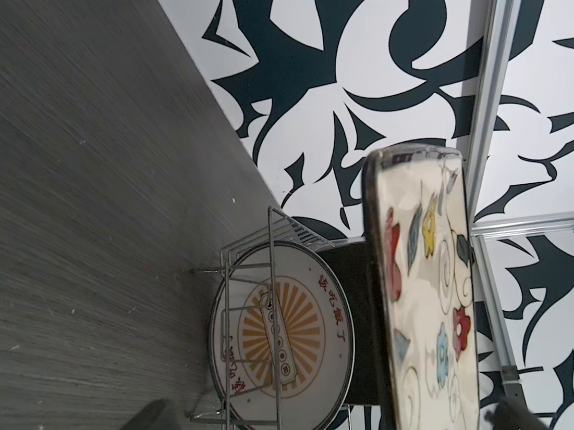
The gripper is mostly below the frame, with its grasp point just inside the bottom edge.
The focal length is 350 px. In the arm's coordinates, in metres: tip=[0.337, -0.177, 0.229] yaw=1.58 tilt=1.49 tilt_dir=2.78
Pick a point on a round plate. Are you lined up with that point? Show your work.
Round plate: at (315, 318)
Going straight down, the gripper lands: left of the picture
Offset right in the picture ≈ 0.233 m
Offset up in the picture ≈ 0.153 m
Picture right, in the arm's axes = (cos(yaw), sin(yaw)) = (cos(1.58), sin(1.58)) = (-0.009, 1.000)
Picture up, in the arm's axes = (-sin(yaw), cos(yaw)) = (-1.000, -0.009)
Move = offset right × picture right + offset up × picture up = 0.233 × (-0.009, 1.000) + 0.153 × (-1.000, -0.009) = (-0.155, 0.232) m
Goal = tip + move = (0.337, -0.177) + (-0.155, 0.232) = (0.182, 0.055) m
Length of the move = √((-0.155)² + 0.232²) = 0.279 m
Lined up (within 0.02 m)? 0.279 ≥ 0.02, so no
